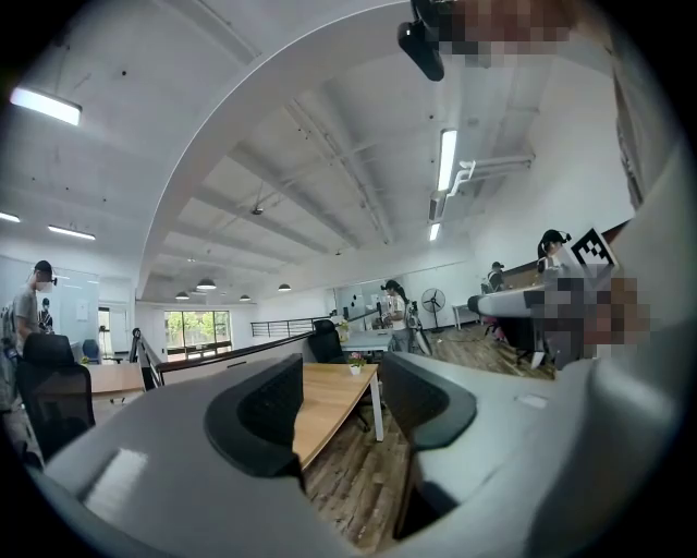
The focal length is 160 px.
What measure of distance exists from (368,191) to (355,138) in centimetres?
112.0

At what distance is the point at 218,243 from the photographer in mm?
4157

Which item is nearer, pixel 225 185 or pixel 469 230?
pixel 225 185

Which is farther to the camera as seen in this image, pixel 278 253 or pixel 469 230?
pixel 278 253

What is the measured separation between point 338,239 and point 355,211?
186.9cm

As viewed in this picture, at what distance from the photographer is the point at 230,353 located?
1.023m

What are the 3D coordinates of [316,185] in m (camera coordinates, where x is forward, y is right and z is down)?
(3.074, -0.597, -1.847)

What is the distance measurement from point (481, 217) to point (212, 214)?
23.653ft

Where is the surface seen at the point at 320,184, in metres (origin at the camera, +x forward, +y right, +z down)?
(3.071, -0.507, -1.866)

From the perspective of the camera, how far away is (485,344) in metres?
2.740

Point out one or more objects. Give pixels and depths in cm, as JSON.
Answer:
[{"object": "table", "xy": [332, 396], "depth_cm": 84.5}]

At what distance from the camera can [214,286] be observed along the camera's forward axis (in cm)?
363.4

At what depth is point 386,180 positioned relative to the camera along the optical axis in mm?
2963

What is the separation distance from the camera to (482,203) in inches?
126.67

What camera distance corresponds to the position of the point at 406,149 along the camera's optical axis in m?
2.201

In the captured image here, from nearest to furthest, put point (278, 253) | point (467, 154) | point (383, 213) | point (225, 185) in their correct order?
point (467, 154), point (225, 185), point (383, 213), point (278, 253)

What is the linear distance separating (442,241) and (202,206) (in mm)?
7277

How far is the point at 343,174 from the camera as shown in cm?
258.2
